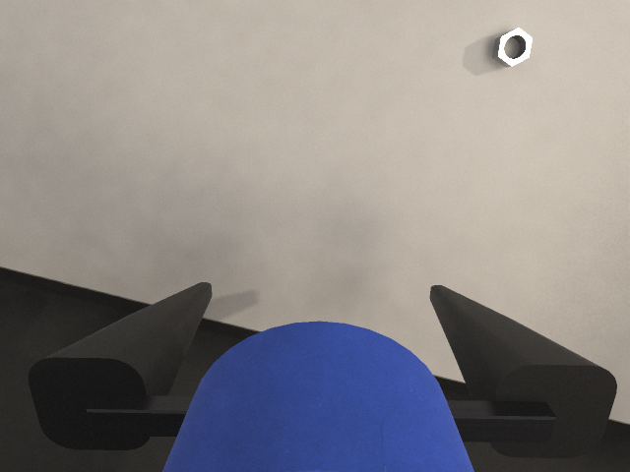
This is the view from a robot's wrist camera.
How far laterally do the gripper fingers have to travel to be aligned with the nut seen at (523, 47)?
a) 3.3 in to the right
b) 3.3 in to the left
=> a
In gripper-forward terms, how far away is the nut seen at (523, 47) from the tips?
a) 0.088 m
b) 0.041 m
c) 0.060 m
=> b
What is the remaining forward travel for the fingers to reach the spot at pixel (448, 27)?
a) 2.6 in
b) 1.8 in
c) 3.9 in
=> b
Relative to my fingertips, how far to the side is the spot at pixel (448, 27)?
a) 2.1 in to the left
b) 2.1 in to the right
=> b
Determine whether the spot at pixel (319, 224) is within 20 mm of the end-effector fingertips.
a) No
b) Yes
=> a
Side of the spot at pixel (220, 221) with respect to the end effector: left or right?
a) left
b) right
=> a
